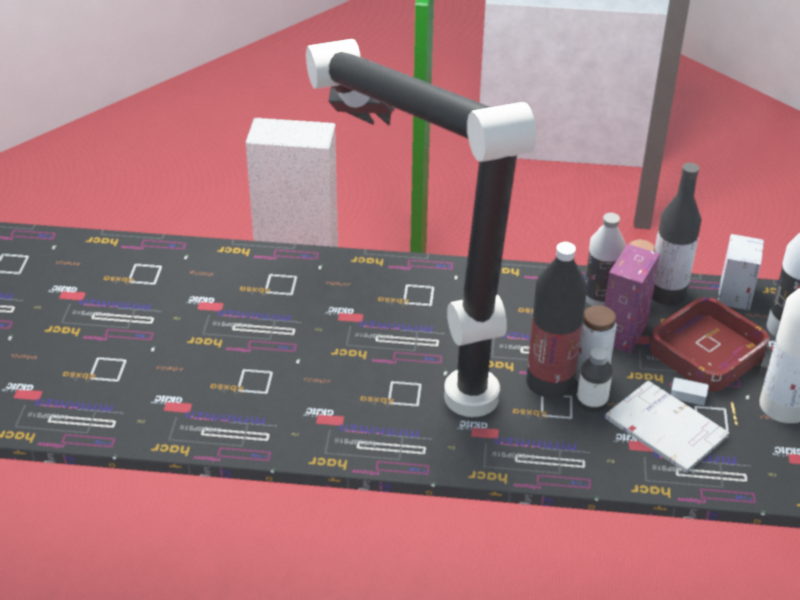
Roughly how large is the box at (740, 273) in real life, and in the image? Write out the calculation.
Real span: about 13.6 cm
Edges: (733, 306), (748, 238)
Span in the image = sqrt((748 - 733)^2 + (306 - 238)^2) = 70 px
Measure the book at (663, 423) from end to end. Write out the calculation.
Real span: about 17.7 cm
Edges: (626, 398), (708, 453)
Span in the image = sqrt((708 - 626)^2 + (453 - 398)^2) = 99 px
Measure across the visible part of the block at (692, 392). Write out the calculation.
Real span: about 5.9 cm
Edges: (672, 388), (705, 395)
Span in the image = sqrt((705 - 672)^2 + (395 - 388)^2) = 34 px
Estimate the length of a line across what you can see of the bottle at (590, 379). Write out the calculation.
Real span: about 5.2 cm
Edges: (580, 378), (610, 382)
Span in the image = sqrt((610 - 580)^2 + (382 - 378)^2) = 30 px
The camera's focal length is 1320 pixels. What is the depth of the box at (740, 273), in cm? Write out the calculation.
Distance from the camera = focal length * real span / span in the image = 1320 * 13.6 / 70 = 256.5 cm
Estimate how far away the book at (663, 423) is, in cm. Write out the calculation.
Distance from the camera = focal length * real span / span in the image = 1320 * 17.7 / 99 = 236.0 cm
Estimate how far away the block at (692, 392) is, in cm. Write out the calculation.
Distance from the camera = focal length * real span / span in the image = 1320 * 5.9 / 34 = 229.1 cm
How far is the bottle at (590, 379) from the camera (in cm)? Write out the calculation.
Distance from the camera = focal length * real span / span in the image = 1320 * 5.2 / 30 = 228.8 cm
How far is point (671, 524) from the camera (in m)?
3.363
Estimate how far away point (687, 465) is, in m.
2.237
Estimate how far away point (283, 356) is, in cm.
244.3
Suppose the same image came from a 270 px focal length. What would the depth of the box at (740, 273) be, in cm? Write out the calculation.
Distance from the camera = focal length * real span / span in the image = 270 * 13.6 / 70 = 52.5 cm
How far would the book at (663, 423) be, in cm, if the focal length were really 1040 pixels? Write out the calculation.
Distance from the camera = focal length * real span / span in the image = 1040 * 17.7 / 99 = 185.9 cm
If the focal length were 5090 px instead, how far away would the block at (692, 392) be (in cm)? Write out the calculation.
Distance from the camera = focal length * real span / span in the image = 5090 * 5.9 / 34 = 883.3 cm
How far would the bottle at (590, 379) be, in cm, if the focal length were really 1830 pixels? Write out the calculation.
Distance from the camera = focal length * real span / span in the image = 1830 * 5.2 / 30 = 317.2 cm
